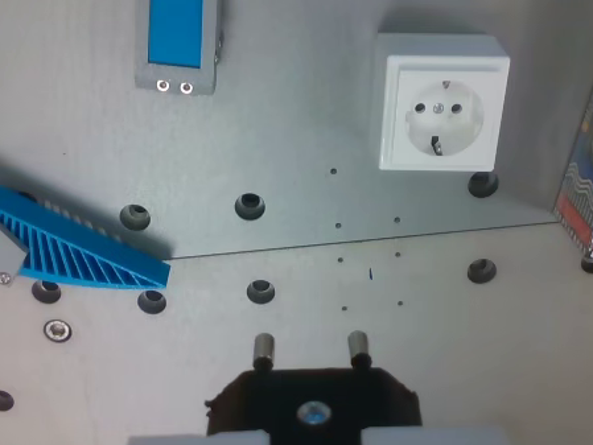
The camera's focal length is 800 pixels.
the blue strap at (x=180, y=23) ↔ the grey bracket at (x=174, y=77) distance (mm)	28
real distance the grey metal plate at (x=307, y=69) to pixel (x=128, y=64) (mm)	99
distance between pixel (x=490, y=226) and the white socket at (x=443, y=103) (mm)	106
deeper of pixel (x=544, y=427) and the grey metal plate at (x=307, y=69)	pixel (x=544, y=427)
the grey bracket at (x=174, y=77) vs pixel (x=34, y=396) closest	grey bracket at (x=174, y=77)
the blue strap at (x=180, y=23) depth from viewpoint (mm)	395
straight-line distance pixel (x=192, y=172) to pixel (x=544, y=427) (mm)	311
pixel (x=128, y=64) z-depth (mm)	444
